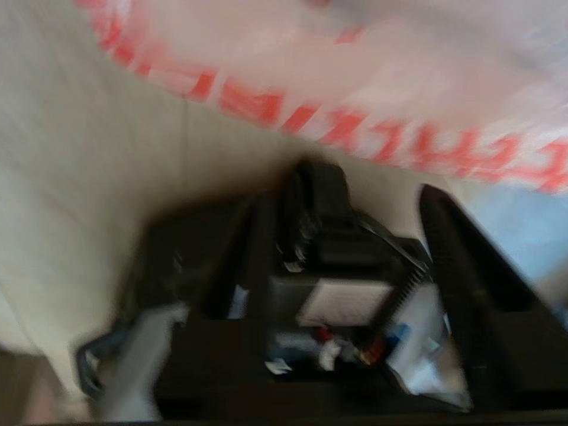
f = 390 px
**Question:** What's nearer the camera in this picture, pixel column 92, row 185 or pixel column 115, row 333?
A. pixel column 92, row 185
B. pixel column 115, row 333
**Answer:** B

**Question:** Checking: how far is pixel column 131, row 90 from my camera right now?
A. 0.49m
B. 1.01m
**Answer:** A

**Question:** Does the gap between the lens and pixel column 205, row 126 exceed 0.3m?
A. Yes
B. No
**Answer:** A

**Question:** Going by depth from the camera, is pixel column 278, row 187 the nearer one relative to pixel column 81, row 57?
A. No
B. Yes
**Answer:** A

